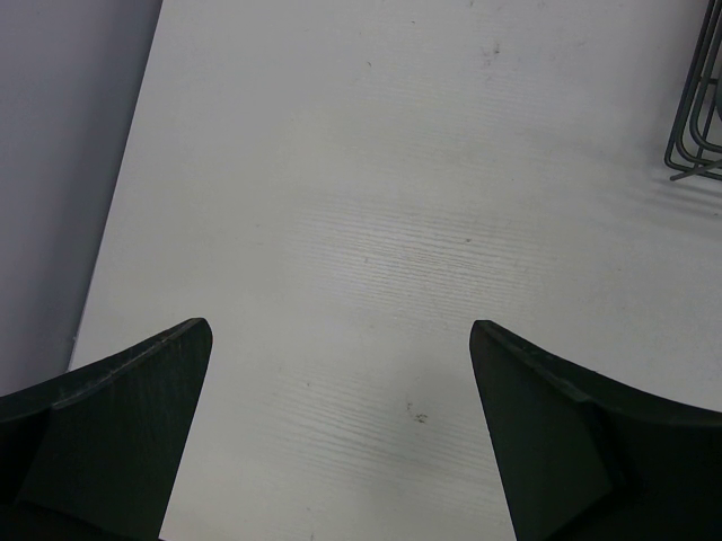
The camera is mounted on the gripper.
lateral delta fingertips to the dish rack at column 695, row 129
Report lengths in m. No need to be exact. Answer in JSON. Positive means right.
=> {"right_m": 0.20}
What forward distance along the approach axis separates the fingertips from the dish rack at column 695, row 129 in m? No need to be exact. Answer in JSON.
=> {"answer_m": 0.14}
